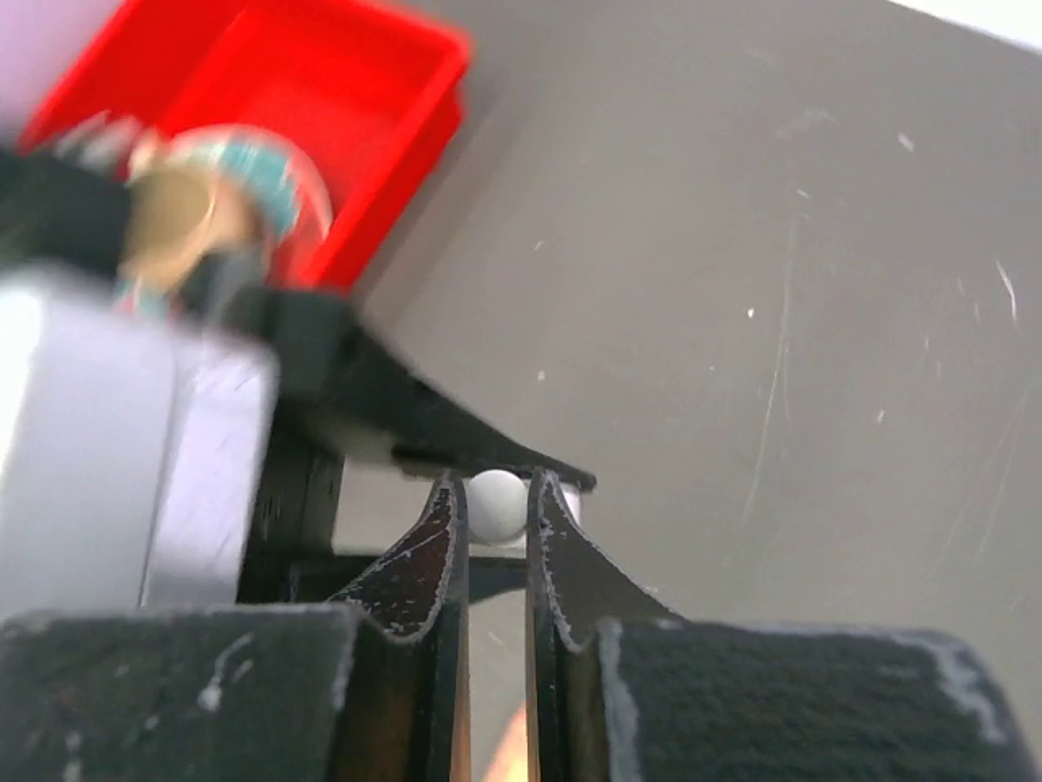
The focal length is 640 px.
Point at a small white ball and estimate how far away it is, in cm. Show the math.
Location: (497, 496)
Endpoints: (468, 507), (526, 507)
Apparent size = 526 - 468 = 58 px
Real size ≈ 1.1 cm
Depth = focal length × real size / apparent size = 640 × 1.1 / 58 = 12.1 cm
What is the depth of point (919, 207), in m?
0.473
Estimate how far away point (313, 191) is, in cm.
51.9
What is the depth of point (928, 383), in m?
0.440
